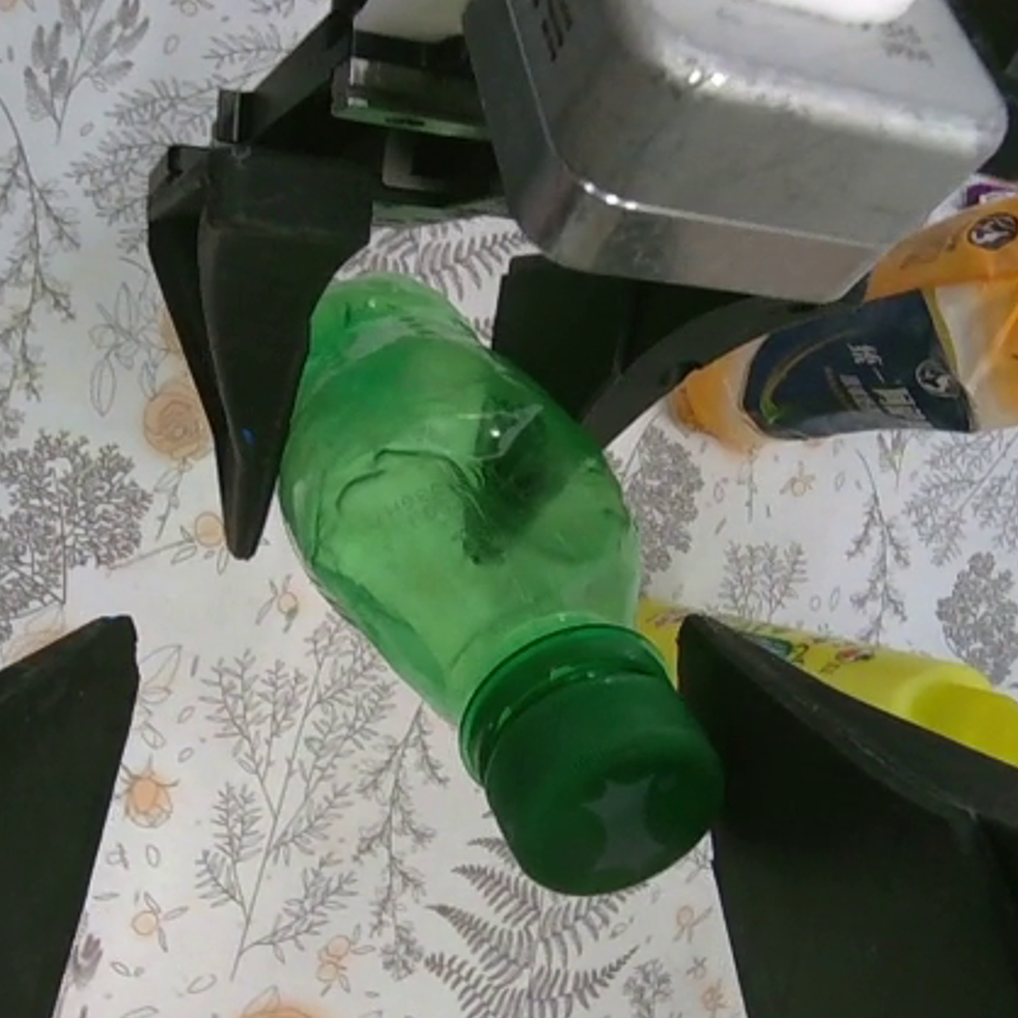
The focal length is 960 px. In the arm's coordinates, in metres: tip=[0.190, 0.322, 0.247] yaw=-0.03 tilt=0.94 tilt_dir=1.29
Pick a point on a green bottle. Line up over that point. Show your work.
Green bottle: at (451, 507)
Where the gripper would land: (403, 640)
Offset right in the image ≈ 0.009 m
Offset up in the image ≈ 0.020 m
Image right, in the arm's axes = (cos(yaw), sin(yaw)) = (cos(-0.03), sin(-0.03)) = (1.000, -0.030)
Image up, in the arm's axes = (-sin(yaw), cos(yaw)) = (0.030, 1.000)
Move = offset right × image right + offset up × image up = 0.009 × (1.000, -0.030) + 0.020 × (0.030, 1.000) = (0.010, 0.020) m
New position = tip + move = (0.190, 0.322) + (0.010, 0.020) = (0.200, 0.342) m
Distance to move = √(0.010² + 0.020²) = 0.022 m
Lined up to begin with (within 0.02 m)? 0.022 ≥ 0.02, so no
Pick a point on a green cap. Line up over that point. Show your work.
Green cap: at (602, 780)
Where the gripper would land: (403, 640)
Offset right in the image ≈ 0.013 m
Offset up in the image ≈ -0.015 m
Image right, in the arm's axes = (cos(yaw), sin(yaw)) = (cos(-0.03), sin(-0.03)) = (1.000, -0.030)
Image up, in the arm's axes = (-sin(yaw), cos(yaw)) = (0.030, 1.000)
Move = offset right × image right + offset up × image up = 0.013 × (1.000, -0.030) + (-0.015) × (0.030, 1.000) = (0.013, -0.015) m
New position = tip + move = (0.190, 0.322) + (0.013, -0.015) = (0.203, 0.307) m
Distance to move = √(0.013² + (-0.015)²) = 0.01985 m
Lined up to begin with (within 0.02 m)? 0.01985 < 0.02, so yes
